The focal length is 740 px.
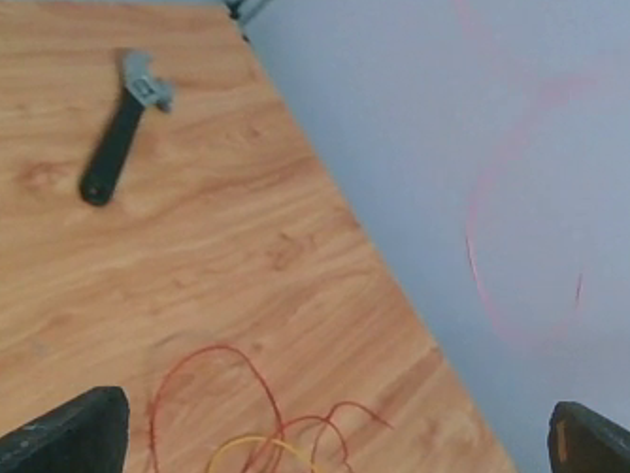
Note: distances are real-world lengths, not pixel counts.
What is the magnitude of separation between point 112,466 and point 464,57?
739 millimetres

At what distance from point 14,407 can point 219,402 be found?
0.517ft

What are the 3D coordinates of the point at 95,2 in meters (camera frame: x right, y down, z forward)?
(-0.195, -0.206, 0.683)

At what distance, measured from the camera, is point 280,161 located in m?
0.78

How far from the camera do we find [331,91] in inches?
35.27

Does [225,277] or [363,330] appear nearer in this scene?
[225,277]

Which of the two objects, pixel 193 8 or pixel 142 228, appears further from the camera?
pixel 193 8

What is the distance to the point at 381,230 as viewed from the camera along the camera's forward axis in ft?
2.95

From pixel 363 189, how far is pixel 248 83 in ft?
0.63

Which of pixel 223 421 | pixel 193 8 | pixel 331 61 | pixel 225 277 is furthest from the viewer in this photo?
pixel 331 61

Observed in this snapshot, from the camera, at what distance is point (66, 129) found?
0.57 m

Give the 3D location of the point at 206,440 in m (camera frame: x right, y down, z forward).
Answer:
(-0.077, 0.144, 0.511)

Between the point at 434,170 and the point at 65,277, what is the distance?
478 mm

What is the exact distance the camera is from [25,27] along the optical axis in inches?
23.59

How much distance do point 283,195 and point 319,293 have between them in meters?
0.11

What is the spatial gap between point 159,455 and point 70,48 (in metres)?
0.35

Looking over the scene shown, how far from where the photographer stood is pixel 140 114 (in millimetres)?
634

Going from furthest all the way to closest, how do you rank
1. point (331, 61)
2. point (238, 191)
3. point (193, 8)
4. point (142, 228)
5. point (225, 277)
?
1. point (331, 61)
2. point (193, 8)
3. point (238, 191)
4. point (225, 277)
5. point (142, 228)

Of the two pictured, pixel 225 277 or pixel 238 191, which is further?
pixel 238 191

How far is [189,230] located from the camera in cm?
61.7

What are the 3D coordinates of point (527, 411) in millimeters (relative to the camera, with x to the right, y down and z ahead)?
(253, 209, 855)

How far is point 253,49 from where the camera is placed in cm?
85.1

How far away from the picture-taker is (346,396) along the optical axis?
2.138ft
